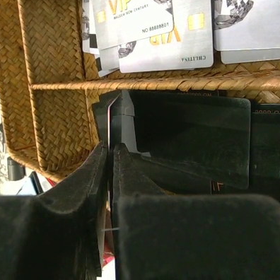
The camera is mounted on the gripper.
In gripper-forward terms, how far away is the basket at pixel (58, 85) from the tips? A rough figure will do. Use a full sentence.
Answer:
Ignoring sideways offset, the basket at pixel (58, 85) is ahead of the fingertips along the approach axis by 69 mm.
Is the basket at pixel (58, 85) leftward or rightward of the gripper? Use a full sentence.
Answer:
To center on the basket at pixel (58, 85), the arm must translate left.
